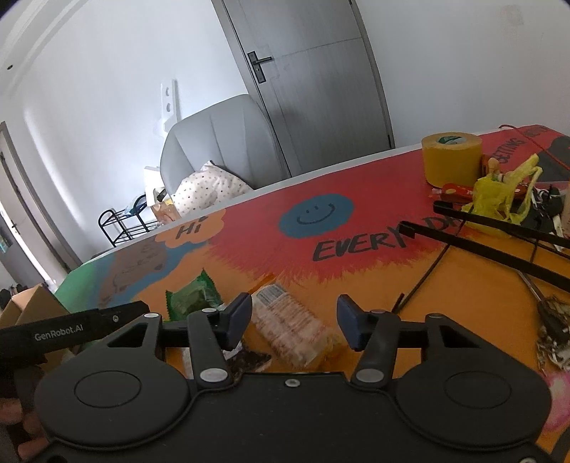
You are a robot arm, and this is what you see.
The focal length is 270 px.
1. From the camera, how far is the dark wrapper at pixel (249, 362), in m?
0.163
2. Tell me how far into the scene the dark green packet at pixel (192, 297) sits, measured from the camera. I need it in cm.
22.7
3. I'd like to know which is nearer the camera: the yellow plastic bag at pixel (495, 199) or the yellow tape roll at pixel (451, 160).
yellow plastic bag
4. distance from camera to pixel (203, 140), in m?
0.945
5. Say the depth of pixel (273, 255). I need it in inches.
11.4
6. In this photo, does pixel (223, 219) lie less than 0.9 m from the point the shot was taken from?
Yes.
